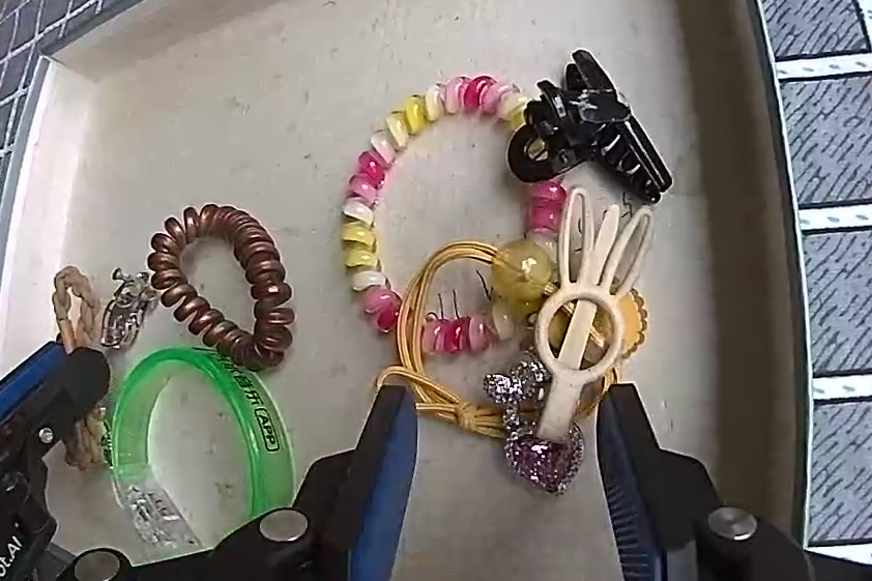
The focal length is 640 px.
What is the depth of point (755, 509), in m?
0.124
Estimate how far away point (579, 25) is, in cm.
16.8
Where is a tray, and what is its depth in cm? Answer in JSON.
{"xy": [246, 82], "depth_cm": 21.3}
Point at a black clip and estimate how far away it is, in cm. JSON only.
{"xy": [580, 119], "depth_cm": 14.3}
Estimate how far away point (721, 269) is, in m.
0.140
